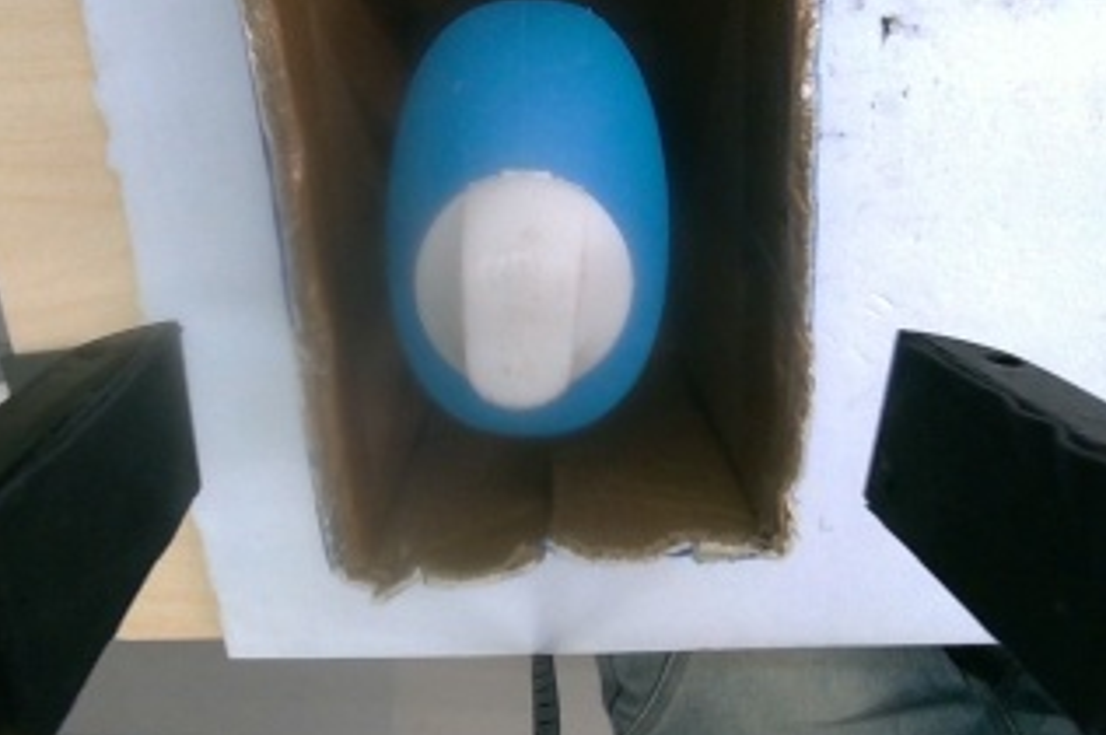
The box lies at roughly 18 cm from the camera.
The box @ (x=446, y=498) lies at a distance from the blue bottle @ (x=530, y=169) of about 9 cm.
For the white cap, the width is 3 cm.
